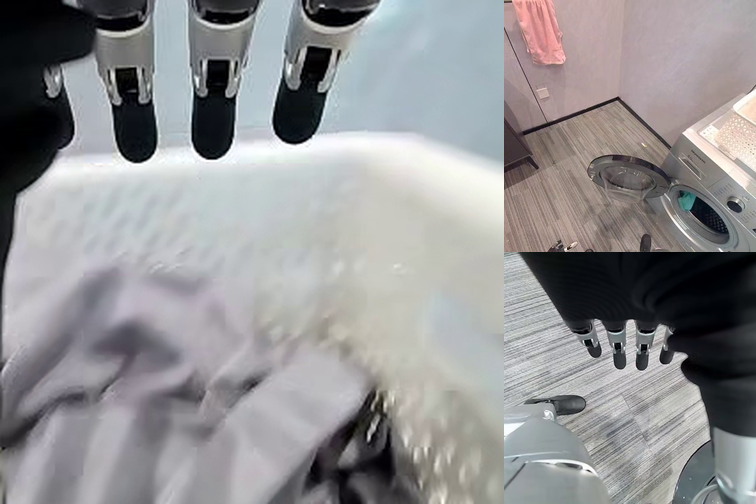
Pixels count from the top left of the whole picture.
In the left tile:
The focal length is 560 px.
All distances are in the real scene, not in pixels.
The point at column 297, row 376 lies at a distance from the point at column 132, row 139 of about 14 centimeters.
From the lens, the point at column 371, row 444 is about 24 centimeters away.
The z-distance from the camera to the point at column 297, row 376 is 26 centimeters.
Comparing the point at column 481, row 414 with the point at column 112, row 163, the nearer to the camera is the point at column 481, row 414.
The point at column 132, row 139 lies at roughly 17 centimeters from the camera.
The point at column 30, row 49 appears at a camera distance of 5 centimeters.
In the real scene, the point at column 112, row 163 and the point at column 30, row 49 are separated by 21 centimeters, point to point.
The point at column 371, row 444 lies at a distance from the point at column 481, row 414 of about 6 centimeters.
